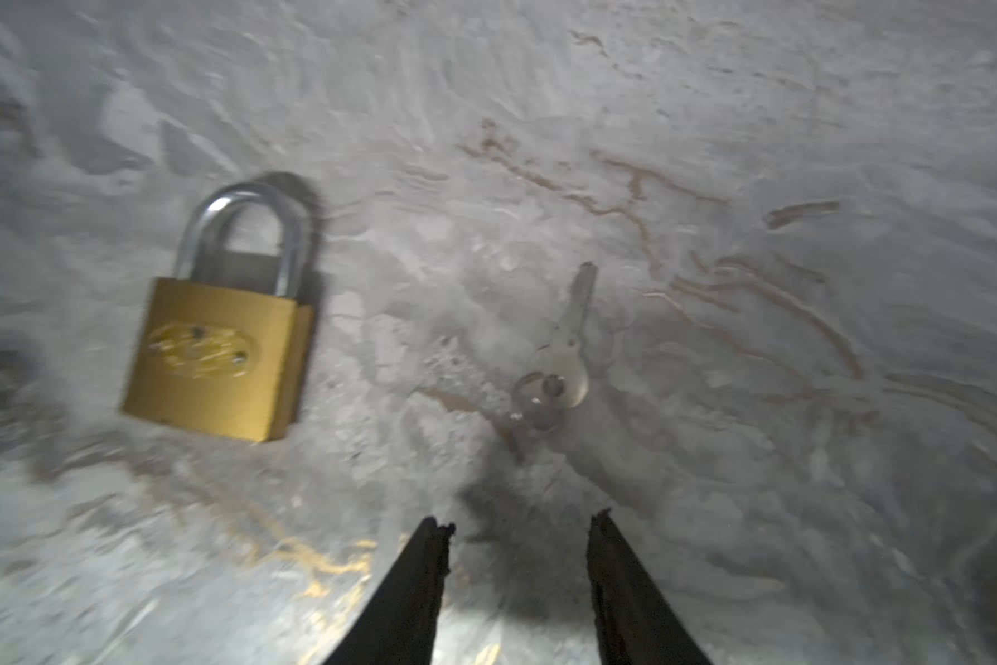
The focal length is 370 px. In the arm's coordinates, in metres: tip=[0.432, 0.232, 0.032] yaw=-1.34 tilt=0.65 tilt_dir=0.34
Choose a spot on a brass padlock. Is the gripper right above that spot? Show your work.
Brass padlock: pixel (221, 352)
Spot straight below the gripper: (516, 516)
Gap right in the picture ≈ -0.083 m
Gap up in the picture ≈ 0.044 m
Picture right, in the arm's axes = (cos(yaw), sin(yaw)) = (cos(-1.34), sin(-1.34)) = (0.229, -0.973)
Picture up, in the arm's axes = (-sin(yaw), cos(yaw)) = (0.973, 0.229)
Move = gap right × picture right + gap up × picture up = -0.083 × (0.229, -0.973) + 0.044 × (0.973, 0.229) = (0.024, 0.091) m
New position = tip + move = (0.432, 0.232) + (0.024, 0.091) = (0.456, 0.323) m
Length of the move = √(0.024² + 0.091²) = 0.094 m
Lined up (within 0.02 m)? 0.094 ≥ 0.02, so no
